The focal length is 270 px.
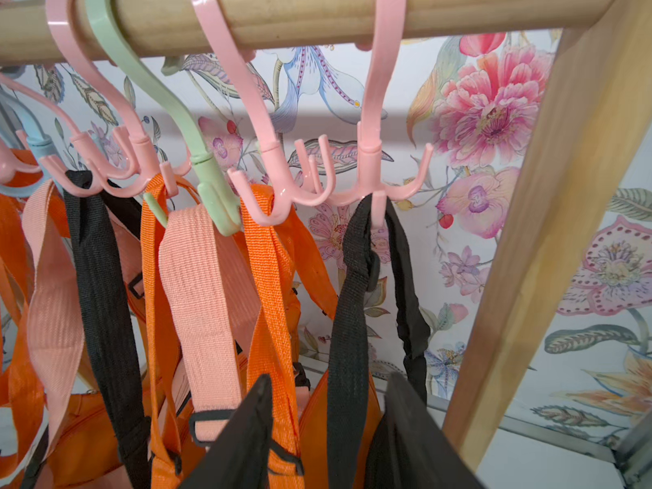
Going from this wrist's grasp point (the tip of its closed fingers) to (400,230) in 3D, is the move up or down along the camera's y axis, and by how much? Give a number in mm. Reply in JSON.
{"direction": "up", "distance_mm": 55}

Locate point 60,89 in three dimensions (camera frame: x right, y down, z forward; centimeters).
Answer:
(-48.4, -26.3, 49.3)

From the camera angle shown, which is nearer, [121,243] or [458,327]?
[121,243]

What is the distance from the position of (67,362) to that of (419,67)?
1.484 ft

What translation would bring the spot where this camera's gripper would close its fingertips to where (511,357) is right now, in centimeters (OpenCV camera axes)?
(9.8, 0.9, 5.1)

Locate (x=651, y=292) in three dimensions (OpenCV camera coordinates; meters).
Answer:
(0.407, 0.056, 0.338)

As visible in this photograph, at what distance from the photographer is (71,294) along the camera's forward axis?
24.5 cm

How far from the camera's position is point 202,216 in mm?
177

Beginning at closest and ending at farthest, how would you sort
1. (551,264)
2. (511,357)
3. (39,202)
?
(551,264)
(511,357)
(39,202)

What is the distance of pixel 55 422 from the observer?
260 mm

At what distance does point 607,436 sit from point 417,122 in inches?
23.23

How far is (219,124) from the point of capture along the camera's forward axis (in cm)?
42.8

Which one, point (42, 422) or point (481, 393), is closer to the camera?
point (481, 393)

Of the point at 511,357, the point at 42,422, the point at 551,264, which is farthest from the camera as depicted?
the point at 42,422

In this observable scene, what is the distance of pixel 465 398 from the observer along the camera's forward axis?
0.629 ft

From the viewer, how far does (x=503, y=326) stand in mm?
144

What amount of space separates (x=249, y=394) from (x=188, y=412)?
18.3 cm

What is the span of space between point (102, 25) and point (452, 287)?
47.0 cm

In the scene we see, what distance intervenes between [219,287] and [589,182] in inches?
7.48

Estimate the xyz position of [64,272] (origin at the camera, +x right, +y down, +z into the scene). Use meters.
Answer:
(-0.222, 0.022, 0.236)

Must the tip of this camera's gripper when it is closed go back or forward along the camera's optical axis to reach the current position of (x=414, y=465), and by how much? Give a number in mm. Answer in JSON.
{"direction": "back", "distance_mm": 26}

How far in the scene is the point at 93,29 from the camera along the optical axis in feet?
0.406

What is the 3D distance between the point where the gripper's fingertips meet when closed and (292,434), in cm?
10.4

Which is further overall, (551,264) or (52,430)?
(52,430)

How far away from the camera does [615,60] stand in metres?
0.082

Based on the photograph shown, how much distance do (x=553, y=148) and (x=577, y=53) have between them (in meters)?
0.031

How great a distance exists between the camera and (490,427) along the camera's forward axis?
180 millimetres
